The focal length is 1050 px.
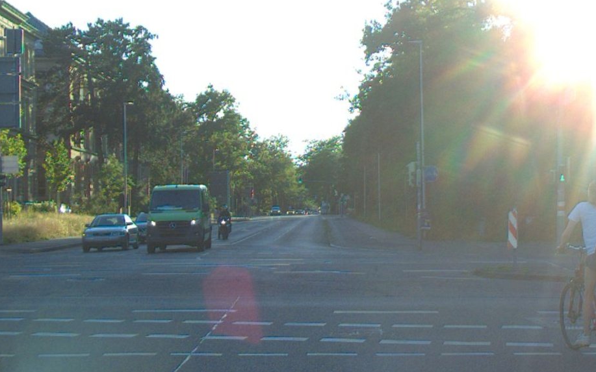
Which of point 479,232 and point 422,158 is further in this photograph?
point 422,158

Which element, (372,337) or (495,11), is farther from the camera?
(495,11)

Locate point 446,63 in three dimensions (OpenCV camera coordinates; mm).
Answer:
(6322, -4981, 44314)

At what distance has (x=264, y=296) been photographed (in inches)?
714

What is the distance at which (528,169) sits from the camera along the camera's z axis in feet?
141

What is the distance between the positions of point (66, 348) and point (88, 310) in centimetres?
439

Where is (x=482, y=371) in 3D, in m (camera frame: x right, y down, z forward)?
(1.74, 1.67, 9.81)

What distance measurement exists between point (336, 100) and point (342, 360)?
42067 mm

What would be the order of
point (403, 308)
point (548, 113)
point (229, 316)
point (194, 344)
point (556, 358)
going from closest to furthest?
point (556, 358) < point (194, 344) < point (229, 316) < point (403, 308) < point (548, 113)

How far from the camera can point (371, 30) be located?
52.7 metres

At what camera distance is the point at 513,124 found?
44.2 m

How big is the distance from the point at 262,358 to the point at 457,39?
131ft

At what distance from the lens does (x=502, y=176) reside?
44396 millimetres

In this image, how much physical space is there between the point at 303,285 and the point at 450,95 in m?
31.9

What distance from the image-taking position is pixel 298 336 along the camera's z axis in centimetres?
1246

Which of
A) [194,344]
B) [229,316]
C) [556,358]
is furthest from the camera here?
[229,316]

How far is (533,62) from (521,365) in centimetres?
3413

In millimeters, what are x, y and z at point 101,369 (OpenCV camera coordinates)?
(-1864, 1668, 10072)

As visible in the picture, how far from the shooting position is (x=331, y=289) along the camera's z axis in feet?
63.5

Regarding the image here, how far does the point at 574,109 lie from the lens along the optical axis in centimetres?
4151

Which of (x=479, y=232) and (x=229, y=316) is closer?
(x=229, y=316)

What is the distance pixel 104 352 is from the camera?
11265mm

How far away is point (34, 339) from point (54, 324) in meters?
1.50
